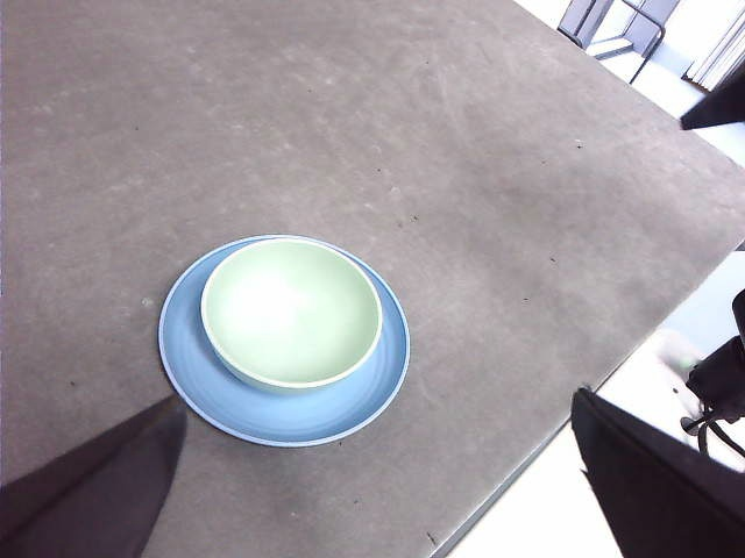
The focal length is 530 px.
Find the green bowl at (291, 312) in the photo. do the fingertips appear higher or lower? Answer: The fingertips are lower in the photo.
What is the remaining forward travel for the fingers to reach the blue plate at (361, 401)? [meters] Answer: 0.255 meters in the pointing direction.
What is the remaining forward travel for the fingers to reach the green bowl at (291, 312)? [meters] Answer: 0.310 meters in the pointing direction.
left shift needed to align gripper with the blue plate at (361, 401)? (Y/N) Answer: Y
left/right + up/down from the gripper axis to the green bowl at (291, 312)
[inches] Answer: To line the gripper up with the green bowl at (291, 312) in its own frame, it should move 3.1 inches to the left and 4.5 inches down.
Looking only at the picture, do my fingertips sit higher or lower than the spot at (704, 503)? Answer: The fingertips are higher in the picture.
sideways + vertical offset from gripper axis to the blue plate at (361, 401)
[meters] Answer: Move 0.017 meters to the left and 0.167 meters down.
